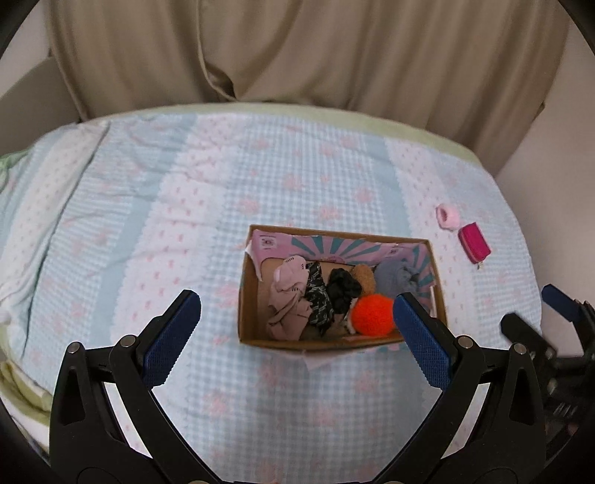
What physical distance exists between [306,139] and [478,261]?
569mm

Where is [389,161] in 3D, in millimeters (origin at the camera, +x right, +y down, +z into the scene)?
(263, -194, 598)

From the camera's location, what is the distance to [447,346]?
0.202 feet

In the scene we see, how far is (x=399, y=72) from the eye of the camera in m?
0.613

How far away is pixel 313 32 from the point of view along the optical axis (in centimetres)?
50.8

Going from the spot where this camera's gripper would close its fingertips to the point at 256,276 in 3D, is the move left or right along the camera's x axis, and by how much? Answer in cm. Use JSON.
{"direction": "left", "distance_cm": 6.5}

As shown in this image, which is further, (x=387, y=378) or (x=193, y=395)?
(x=387, y=378)

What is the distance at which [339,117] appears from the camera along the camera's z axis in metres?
0.689

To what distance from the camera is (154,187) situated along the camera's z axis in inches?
17.92

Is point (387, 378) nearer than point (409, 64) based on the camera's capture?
Yes

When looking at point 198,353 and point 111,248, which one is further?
point 111,248

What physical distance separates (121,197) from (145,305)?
0.283 meters

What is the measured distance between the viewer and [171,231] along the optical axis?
0.408 m

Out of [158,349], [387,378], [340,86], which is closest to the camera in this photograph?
[158,349]

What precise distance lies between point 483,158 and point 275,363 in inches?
44.47

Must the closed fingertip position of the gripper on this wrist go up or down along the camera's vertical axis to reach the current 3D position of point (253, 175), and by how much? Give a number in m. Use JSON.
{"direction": "up", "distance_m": 0.157}

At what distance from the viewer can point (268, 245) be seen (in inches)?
14.78

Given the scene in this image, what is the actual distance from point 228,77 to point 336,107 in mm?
409

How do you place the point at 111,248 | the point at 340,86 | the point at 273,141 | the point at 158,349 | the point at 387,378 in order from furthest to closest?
the point at 340,86, the point at 273,141, the point at 111,248, the point at 387,378, the point at 158,349

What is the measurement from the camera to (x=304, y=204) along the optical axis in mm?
478

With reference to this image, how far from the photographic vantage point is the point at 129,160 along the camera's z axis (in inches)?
19.50

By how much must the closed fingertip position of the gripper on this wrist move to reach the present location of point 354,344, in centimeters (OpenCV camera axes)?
(7.7, 12.1, 14.5)

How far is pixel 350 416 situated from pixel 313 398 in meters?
0.073

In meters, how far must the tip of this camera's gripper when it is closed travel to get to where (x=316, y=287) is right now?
0.247

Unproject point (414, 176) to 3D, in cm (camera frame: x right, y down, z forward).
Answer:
(33.3, -15.2, 58.2)

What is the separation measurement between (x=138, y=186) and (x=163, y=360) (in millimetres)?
535

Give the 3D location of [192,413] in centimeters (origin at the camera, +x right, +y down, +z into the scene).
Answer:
(-16.8, 29.2, 24.7)
